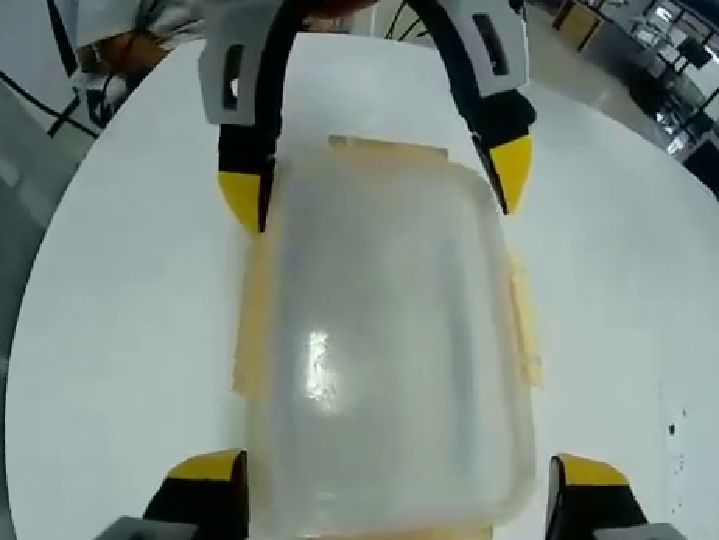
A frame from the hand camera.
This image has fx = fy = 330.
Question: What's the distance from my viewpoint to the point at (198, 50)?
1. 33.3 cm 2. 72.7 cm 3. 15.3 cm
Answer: 1

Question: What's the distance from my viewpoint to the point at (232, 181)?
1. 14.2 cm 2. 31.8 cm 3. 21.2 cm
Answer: 1

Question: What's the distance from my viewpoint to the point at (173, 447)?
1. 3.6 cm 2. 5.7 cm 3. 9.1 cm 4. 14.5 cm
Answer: 4

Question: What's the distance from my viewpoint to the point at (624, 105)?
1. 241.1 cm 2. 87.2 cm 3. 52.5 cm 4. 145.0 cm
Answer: 1

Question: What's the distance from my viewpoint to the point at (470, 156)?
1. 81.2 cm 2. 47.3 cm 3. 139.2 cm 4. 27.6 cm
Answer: 4

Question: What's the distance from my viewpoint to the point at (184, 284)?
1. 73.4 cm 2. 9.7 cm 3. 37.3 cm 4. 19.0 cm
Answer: 4

